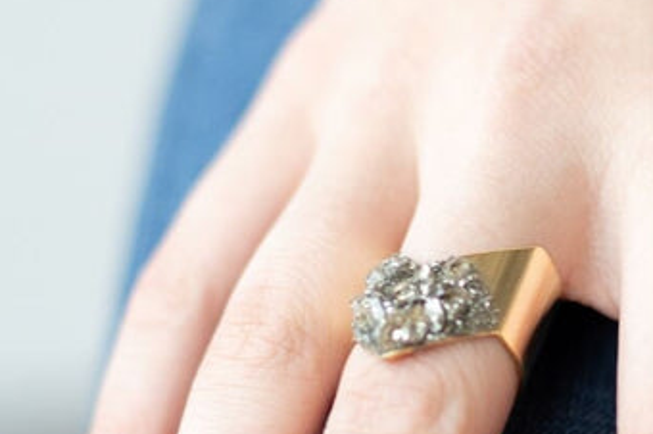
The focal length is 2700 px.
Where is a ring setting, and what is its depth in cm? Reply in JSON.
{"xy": [454, 300], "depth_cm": 29.5}
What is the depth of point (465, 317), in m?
0.295
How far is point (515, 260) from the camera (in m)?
0.298
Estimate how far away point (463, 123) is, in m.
0.308
